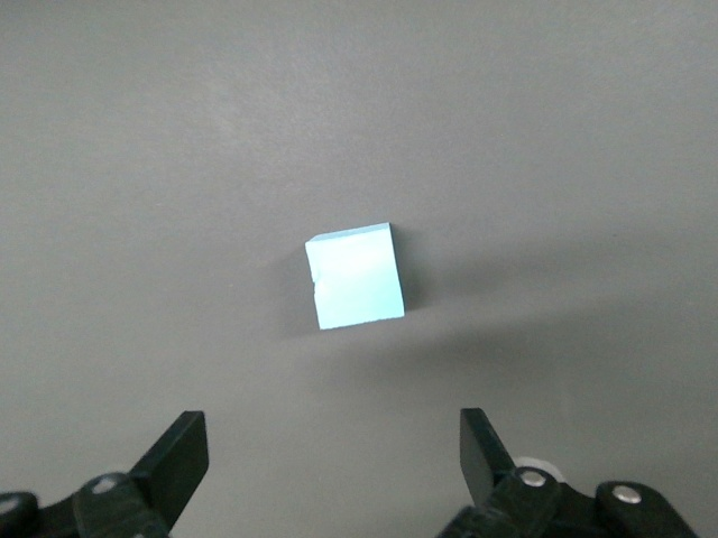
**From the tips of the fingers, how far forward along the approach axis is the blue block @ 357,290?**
0.128 meters

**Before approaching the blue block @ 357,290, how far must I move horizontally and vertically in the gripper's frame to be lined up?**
0.007 meters right, 0.040 meters up

